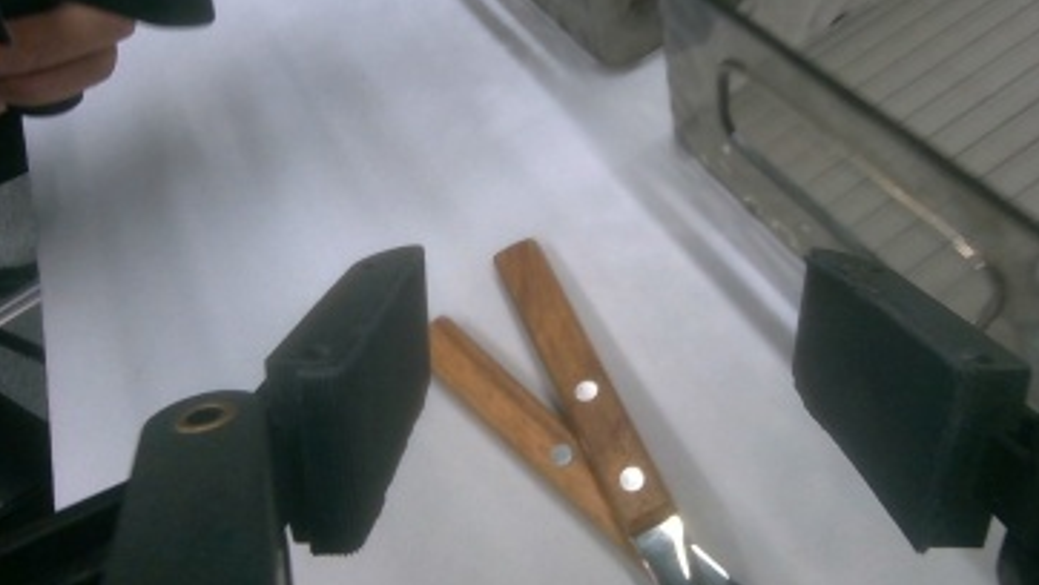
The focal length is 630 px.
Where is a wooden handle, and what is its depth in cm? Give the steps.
Location: (621, 465)
Endpoints: (559, 398), (603, 375)
Span in the image = sqrt((603 - 559)^2 + (398 - 375)^2) = 50 px
Physical span ≈ 1.3 cm
Distance from the camera = focal length * physical span / span in the image = 630 * 1.3 / 50 = 16.4 cm
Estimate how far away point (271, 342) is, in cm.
21.8
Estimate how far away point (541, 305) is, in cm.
18.9
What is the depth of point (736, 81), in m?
0.173
